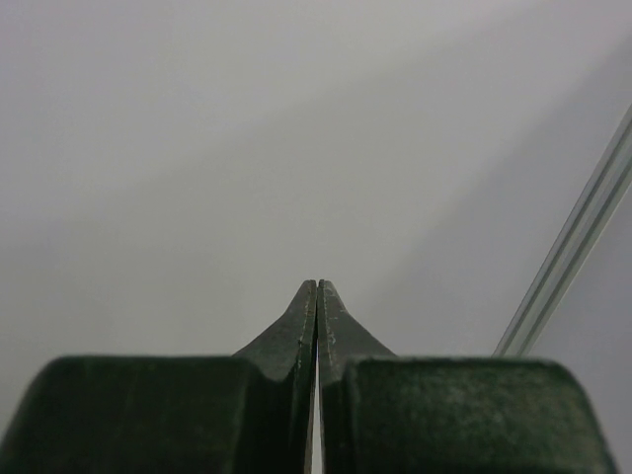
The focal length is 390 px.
What's the camera's distance to the spot at x=522, y=156? Roughly is fine.

46 centimetres.

Distance, the spot at x=567, y=120 to the spot at x=288, y=179? Roughly is fine.

33 centimetres.

Is the spot at x=288, y=179 at a shallower depth than the spot at x=412, y=279? Answer yes or no.

Yes.

Determine whether the spot at x=567, y=120 is positioned farther from the camera than the spot at x=315, y=80. Answer yes or no.

Yes.

